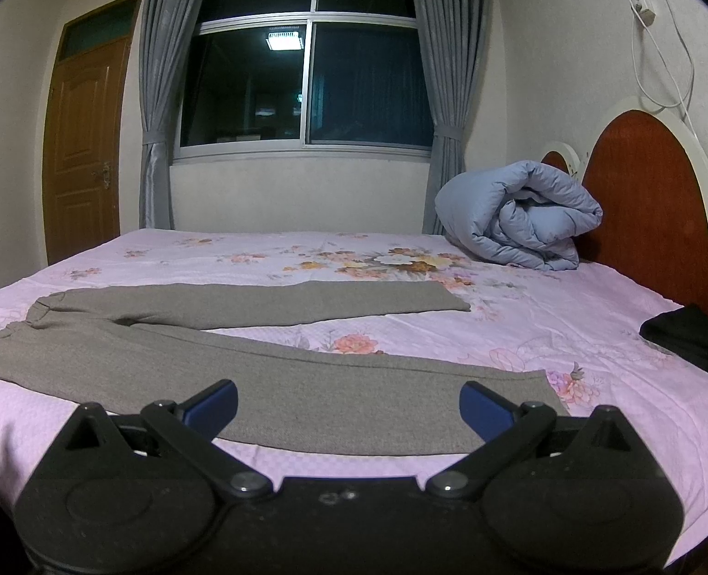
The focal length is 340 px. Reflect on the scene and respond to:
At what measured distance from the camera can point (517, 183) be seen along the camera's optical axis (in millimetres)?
881

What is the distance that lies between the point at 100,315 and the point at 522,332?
2.398 ft

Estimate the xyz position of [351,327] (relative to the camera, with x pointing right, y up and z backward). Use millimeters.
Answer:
(-4, -60, -505)

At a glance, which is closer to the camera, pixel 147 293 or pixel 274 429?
pixel 274 429

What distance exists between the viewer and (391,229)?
1980 millimetres

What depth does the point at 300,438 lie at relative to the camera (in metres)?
0.275

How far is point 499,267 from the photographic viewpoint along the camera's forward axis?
37.38 inches

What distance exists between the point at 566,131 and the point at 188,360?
5.209 feet

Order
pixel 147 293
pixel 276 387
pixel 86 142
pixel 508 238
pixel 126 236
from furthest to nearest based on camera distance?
pixel 86 142, pixel 126 236, pixel 508 238, pixel 147 293, pixel 276 387

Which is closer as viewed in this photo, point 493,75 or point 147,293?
point 147,293

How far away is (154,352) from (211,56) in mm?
2154

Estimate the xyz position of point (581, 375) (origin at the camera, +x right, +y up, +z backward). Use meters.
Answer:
(0.310, -0.115, -0.375)

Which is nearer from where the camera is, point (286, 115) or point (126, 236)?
point (126, 236)

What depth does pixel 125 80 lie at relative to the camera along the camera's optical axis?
1.576 metres

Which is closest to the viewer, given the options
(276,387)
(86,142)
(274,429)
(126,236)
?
(274,429)

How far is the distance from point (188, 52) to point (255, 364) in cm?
224.5

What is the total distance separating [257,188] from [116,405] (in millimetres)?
1798

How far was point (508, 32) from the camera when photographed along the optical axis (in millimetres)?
1500

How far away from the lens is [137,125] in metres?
1.691

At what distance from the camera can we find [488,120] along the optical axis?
1.765 meters

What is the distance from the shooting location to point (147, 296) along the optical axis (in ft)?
1.865

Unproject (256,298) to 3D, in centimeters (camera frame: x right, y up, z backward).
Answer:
(-17.7, -1.9, -59.9)

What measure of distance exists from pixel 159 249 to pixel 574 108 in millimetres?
1777
